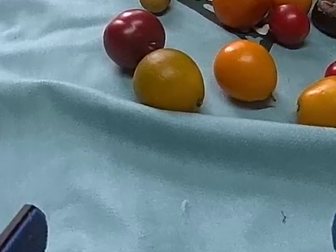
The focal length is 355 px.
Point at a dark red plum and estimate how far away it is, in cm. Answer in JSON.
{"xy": [134, 36], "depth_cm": 21.2}
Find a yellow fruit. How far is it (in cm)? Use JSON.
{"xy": [168, 79], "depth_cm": 18.5}
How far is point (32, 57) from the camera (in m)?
0.239
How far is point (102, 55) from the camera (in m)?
0.243
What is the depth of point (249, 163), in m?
0.173
